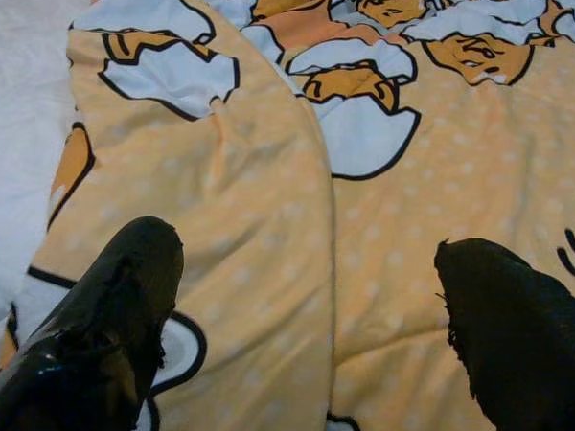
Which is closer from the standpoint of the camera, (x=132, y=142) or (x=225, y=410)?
(x=225, y=410)

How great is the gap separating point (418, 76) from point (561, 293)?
0.375 m

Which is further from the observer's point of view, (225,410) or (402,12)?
(402,12)

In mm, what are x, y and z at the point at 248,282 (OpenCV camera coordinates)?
(-24, 41, 239)

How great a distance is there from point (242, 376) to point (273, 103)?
0.727 feet

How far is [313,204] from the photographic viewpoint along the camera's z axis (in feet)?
0.893

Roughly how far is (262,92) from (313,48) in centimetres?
14.7

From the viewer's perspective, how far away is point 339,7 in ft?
1.814

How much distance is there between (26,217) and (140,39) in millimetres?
198

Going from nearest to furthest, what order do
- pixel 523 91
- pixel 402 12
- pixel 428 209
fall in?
pixel 428 209
pixel 523 91
pixel 402 12

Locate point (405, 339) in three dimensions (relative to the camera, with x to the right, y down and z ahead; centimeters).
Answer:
(7.1, 7.5, 23.7)

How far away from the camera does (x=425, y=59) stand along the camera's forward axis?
0.424 metres

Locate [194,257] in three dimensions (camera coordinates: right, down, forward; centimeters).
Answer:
(-5.8, 2.6, 24.2)

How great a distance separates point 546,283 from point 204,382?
0.651 feet

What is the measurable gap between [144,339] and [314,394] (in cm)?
18.1

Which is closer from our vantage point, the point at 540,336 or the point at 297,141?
the point at 540,336

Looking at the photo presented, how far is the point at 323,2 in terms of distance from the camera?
548 mm

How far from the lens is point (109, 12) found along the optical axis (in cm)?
41.3

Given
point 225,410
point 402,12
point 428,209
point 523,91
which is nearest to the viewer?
point 225,410

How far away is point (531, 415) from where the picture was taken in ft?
0.220

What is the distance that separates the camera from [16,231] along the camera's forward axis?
0.296m

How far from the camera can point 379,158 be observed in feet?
1.059

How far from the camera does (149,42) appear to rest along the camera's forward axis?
0.375m
